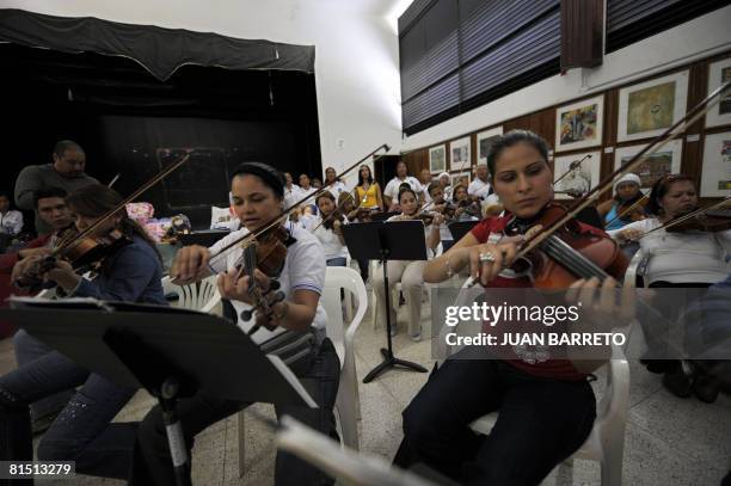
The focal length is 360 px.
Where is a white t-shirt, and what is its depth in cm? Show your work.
Location: (289, 278)
Endpoints: (212, 269), (324, 275)
Apparent size = sqrt((324 - 212)^2 + (275 - 269)^2) = 112 px
Physical size ≈ 38.1 cm
Depth = focal length * physical size / apparent size = 360 * 38.1 / 112 = 122.5 cm
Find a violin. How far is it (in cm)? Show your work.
Location: (566, 252)
Endpoints: (505, 233), (626, 265)
Apparent size = sqrt((626 - 505)^2 + (265 - 233)^2) = 125 px
Physical size ≈ 33.5 cm
Depth = focal length * physical size / apparent size = 360 * 33.5 / 125 = 96.5 cm
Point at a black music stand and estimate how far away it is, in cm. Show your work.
Location: (384, 252)
Endpoints: (384, 223), (392, 367)
Apparent size = sqrt((392 - 384)^2 + (367 - 223)^2) = 144 px
Physical size ≈ 79.0 cm
Depth = focal length * physical size / apparent size = 360 * 79.0 / 144 = 197.5 cm
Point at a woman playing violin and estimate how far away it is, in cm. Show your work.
Location: (406, 269)
Endpoints: (394, 333), (412, 189)
Apparent size = sqrt((412 - 394)^2 + (333 - 189)^2) = 145 px
Physical size ≈ 97.2 cm
Depth = focal length * physical size / apparent size = 360 * 97.2 / 145 = 241.3 cm
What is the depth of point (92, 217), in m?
1.391
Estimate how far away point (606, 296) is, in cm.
87.3
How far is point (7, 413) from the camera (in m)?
1.189
